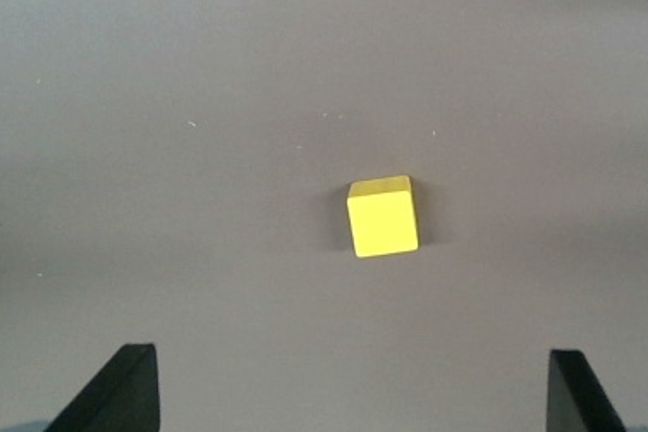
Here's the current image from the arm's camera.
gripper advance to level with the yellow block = 13.5 in
